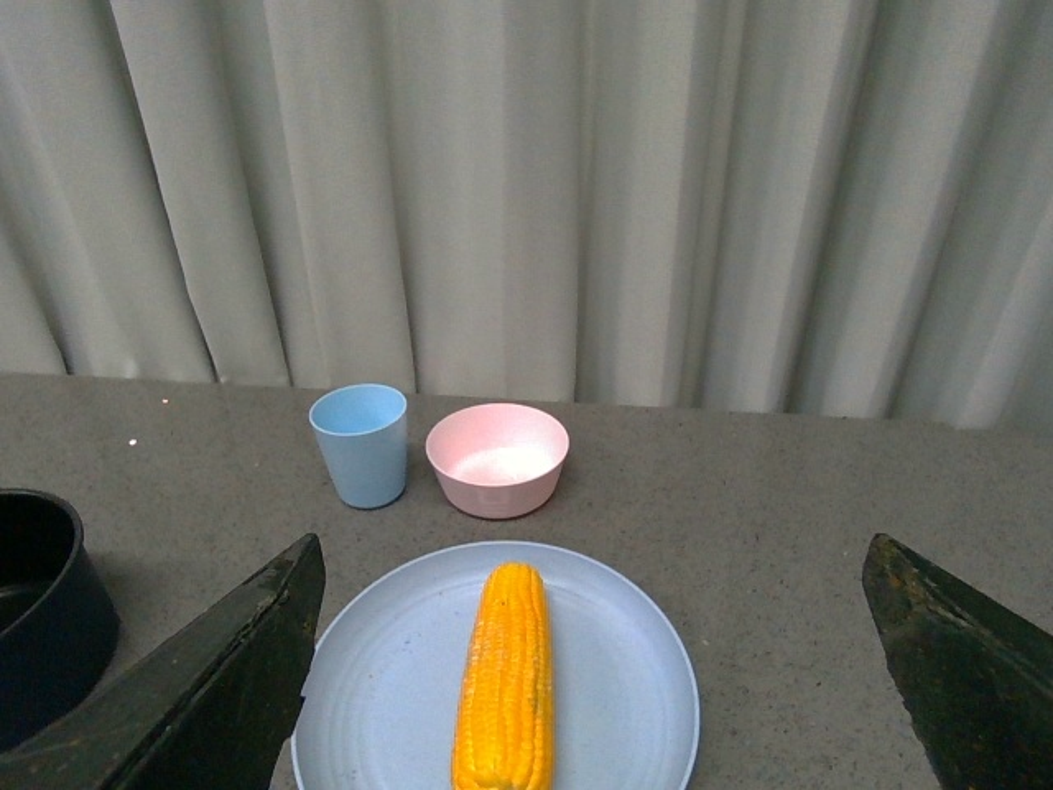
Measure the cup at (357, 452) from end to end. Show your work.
Real size ≈ 10.5 cm
Edges: (357, 385), (357, 507)
Apparent size = 507 − 385 = 122 px
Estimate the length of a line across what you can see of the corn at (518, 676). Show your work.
Real size ≈ 4.8 cm
Edges: (464, 676), (552, 676)
Apparent size = 552 − 464 = 88 px
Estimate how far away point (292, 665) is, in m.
0.088
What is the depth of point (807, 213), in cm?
58.3
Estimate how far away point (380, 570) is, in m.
0.491
